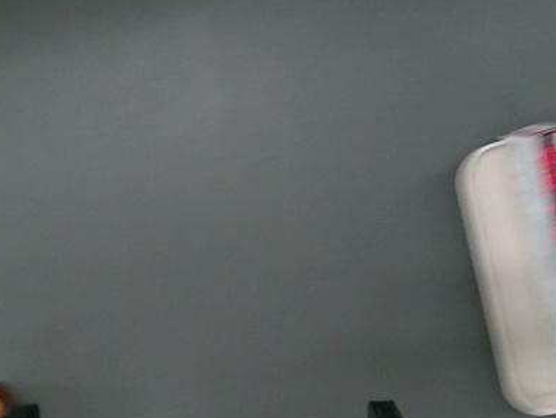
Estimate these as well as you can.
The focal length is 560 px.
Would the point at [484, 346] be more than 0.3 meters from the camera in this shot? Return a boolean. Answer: true
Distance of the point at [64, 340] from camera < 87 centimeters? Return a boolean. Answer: true
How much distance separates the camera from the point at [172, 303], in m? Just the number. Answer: 0.583
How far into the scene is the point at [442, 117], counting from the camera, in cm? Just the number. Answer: 54.1
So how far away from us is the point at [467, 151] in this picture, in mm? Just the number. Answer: 541
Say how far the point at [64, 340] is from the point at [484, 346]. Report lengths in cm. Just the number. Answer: 43.9
